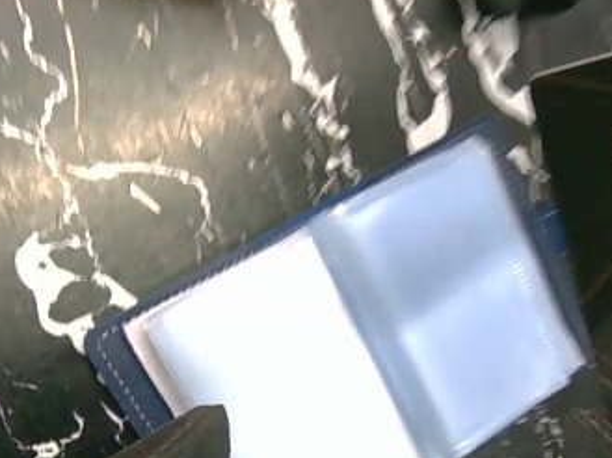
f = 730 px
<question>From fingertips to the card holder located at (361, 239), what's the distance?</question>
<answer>Around 4.0 inches.</answer>
